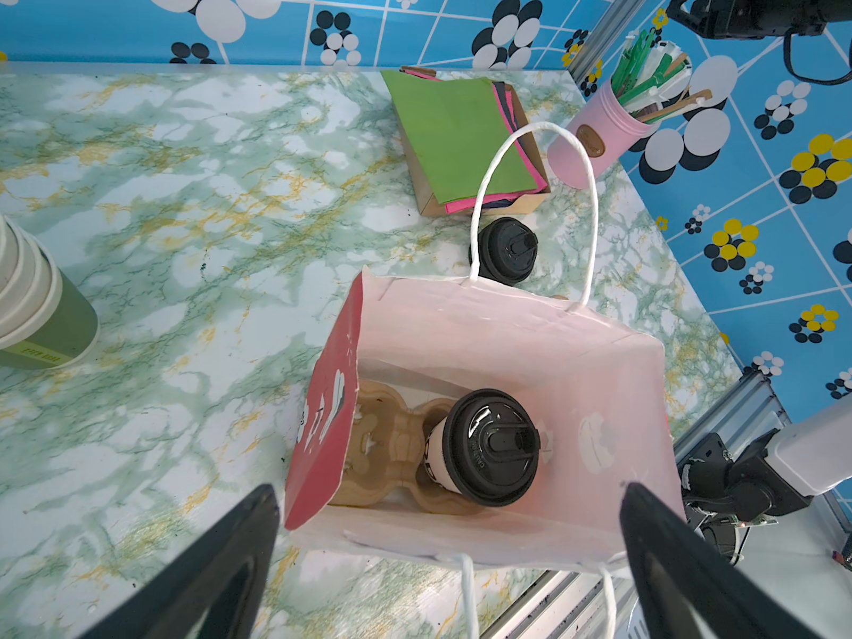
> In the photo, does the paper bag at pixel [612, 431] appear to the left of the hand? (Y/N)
N
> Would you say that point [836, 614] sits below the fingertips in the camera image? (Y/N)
Y
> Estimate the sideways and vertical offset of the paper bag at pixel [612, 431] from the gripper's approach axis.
right by 12.2 cm and down by 11.1 cm
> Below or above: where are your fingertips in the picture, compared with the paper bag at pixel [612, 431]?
below
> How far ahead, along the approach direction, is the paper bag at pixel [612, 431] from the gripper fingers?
12.8 cm
